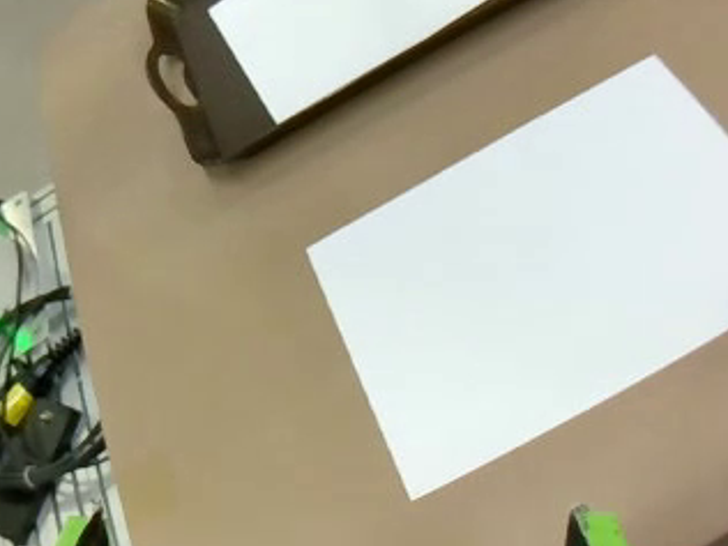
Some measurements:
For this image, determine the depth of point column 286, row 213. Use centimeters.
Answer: 63 cm
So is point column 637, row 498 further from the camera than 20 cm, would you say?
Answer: yep
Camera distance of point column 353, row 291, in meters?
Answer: 0.58 m
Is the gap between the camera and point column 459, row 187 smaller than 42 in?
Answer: yep
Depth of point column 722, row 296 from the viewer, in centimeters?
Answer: 48 cm
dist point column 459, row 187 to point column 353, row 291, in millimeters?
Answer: 105 mm
